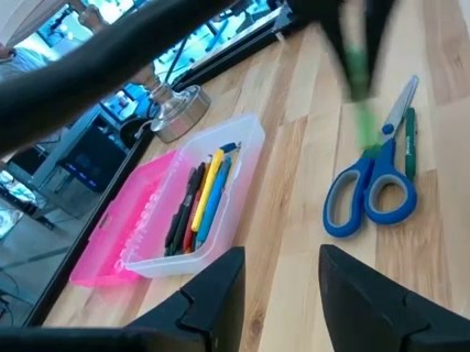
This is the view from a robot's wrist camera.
<question>So, is the blue-handled scissors at (374,172) currently right of my fingers?
a) No
b) Yes</question>
<answer>b) Yes</answer>
<question>For the green pen at (411,120), the stationary target, which direction must the yellow highlighter at (218,157) be moved horizontally in the image?
a) right
b) left</question>
<answer>a) right</answer>
<question>Does a forward move of 20cm take the gripper's fingertips past the yellow highlighter at (218,157)?
a) No
b) Yes</question>
<answer>a) No</answer>
<question>Select farther or closer: relative to the camera, which way must the blue-handled scissors at (374,172) move to reach the yellow highlighter at (218,157)?
a) farther
b) closer</question>
<answer>a) farther</answer>
